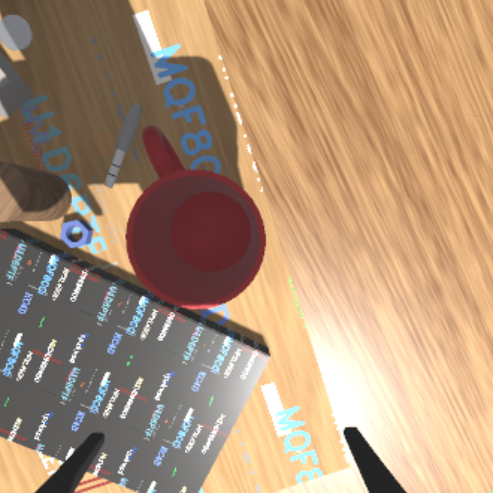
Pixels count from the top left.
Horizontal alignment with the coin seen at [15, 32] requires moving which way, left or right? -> left
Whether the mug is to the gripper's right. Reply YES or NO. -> NO
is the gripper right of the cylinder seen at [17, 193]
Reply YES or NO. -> YES
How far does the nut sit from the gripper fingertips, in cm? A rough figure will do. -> 20
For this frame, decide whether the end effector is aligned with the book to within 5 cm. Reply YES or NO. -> NO
